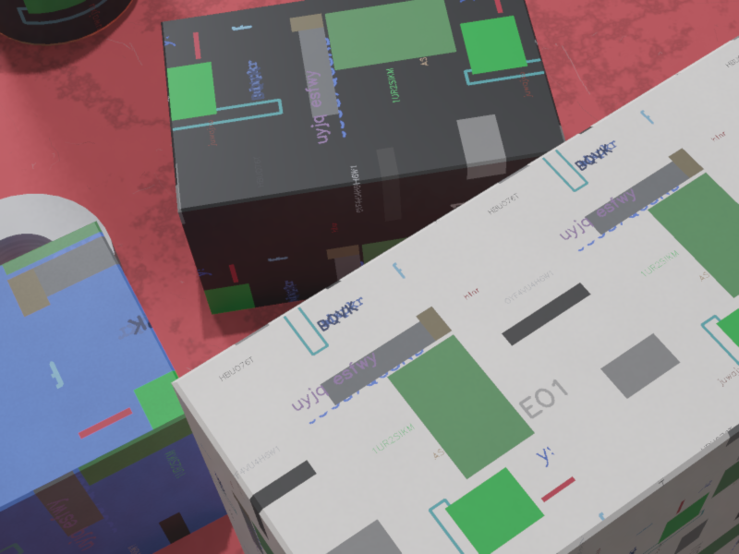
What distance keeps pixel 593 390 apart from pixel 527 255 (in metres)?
0.027

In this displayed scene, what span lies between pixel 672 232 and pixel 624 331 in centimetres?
2.1

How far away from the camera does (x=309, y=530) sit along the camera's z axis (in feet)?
0.631

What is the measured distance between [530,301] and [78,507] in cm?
18.2

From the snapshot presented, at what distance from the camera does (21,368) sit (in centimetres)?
34.6

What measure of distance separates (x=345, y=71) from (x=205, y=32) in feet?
0.163

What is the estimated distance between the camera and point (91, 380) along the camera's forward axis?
1.125 feet

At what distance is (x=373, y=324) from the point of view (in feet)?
0.688

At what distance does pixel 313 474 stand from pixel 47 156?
31.0 centimetres

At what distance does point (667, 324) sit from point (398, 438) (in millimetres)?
48

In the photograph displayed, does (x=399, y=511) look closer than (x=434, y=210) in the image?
Yes

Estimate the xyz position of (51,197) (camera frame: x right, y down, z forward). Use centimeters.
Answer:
(-11.1, -2.8, 44.4)

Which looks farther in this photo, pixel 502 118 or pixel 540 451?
pixel 502 118

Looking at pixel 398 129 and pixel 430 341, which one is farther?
pixel 398 129

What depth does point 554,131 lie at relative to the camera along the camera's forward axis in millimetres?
389

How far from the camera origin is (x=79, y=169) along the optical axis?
47.3cm

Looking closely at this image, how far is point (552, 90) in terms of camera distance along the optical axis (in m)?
0.480

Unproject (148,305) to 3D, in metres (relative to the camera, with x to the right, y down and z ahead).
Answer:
(-0.077, 0.010, 0.442)

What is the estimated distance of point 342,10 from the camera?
1.374ft

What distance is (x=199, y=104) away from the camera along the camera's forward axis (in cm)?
40.2

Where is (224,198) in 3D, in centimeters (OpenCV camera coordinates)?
(-4.3, -2.4, 38.3)
